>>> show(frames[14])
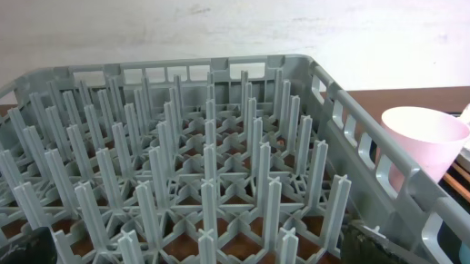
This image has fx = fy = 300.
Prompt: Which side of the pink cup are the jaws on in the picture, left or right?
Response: left

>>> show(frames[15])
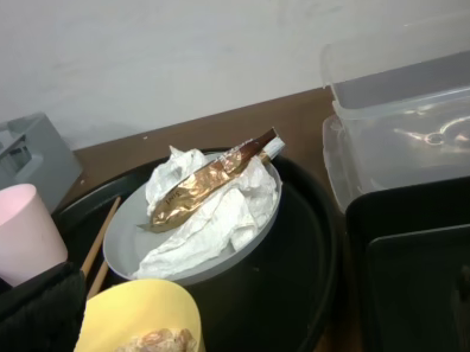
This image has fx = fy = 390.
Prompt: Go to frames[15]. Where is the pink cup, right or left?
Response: left

